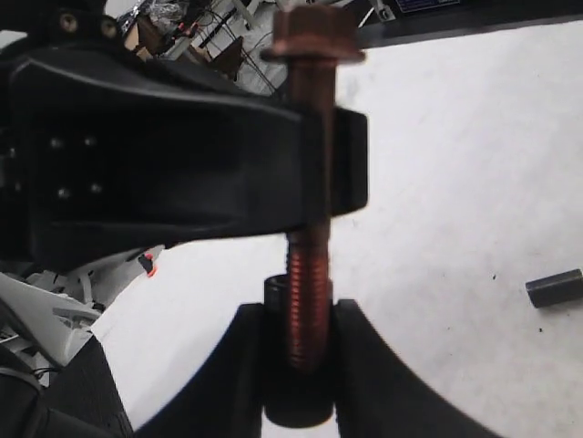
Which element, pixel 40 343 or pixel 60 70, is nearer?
pixel 60 70

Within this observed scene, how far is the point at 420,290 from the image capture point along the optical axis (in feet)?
1.225

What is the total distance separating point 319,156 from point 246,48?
3.121 metres

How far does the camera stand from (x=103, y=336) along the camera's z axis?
67.4 centimetres

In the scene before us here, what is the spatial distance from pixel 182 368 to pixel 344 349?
0.462 metres

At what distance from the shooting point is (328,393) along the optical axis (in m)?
0.105

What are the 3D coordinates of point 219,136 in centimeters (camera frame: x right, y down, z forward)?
(-1.6, -1.4, 9.7)

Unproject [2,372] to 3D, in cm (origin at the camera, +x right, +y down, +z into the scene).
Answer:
(-26.4, 15.3, 40.7)

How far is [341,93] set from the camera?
70.1 centimetres

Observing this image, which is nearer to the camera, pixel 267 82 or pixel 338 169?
pixel 338 169

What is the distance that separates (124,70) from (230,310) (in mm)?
438

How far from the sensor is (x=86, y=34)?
0.469 ft

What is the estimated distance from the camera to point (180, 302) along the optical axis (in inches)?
23.52

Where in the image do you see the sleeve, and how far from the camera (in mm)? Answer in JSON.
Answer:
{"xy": [296, 405], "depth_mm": 105}

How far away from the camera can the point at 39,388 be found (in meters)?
0.436

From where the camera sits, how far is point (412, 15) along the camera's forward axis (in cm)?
74.0

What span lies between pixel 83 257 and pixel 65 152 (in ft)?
0.090

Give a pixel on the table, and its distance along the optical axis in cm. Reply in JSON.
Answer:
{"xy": [455, 182], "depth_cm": 42.7}
